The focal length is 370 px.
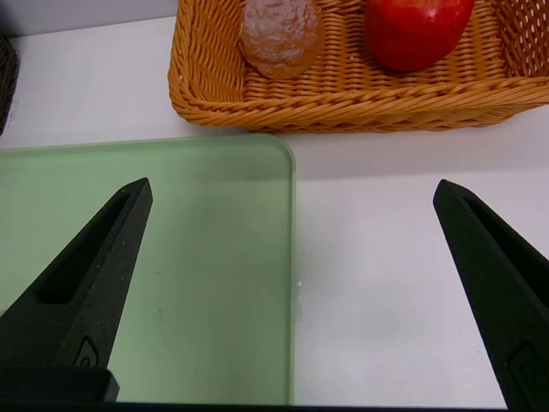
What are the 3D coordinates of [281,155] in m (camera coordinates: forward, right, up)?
(0.338, 0.006, 0.046)

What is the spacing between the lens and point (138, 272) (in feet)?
1.028

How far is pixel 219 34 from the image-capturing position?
331 mm

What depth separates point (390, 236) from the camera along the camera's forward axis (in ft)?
0.989

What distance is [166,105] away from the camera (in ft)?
1.244

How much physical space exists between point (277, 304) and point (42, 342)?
0.233 meters

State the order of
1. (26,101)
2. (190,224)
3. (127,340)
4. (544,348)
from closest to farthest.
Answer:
1. (544,348)
2. (127,340)
3. (190,224)
4. (26,101)

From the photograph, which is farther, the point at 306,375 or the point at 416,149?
the point at 416,149

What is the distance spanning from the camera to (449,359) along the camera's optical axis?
10.29 inches

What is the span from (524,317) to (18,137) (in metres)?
0.463

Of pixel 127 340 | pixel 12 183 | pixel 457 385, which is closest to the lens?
pixel 457 385

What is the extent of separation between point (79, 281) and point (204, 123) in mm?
193

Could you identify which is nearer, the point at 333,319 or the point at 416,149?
the point at 333,319

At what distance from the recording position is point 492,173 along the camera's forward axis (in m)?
0.311

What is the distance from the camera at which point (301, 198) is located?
1.067 feet

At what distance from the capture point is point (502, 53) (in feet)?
1.080

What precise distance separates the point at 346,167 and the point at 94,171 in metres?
0.244

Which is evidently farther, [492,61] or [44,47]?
[44,47]

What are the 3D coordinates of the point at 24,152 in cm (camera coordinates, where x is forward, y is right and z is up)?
(37.4, -25.9, 5.5)

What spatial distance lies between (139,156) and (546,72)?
347mm

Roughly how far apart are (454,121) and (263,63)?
0.548 feet

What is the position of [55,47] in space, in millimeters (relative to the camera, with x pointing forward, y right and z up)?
(434, -262, 190)

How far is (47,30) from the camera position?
0.439 metres
